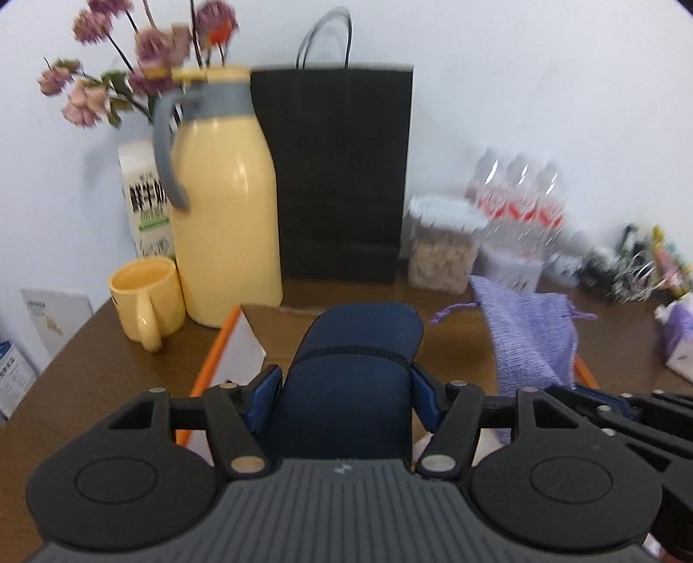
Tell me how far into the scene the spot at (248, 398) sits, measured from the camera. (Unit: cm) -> 9.9
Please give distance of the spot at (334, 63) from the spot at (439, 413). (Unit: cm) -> 53.5
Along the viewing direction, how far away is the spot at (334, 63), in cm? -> 44.7
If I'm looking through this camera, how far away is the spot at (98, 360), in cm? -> 30.9
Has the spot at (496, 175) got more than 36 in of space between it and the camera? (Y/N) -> N.
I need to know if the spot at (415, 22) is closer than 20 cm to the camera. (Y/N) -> N.
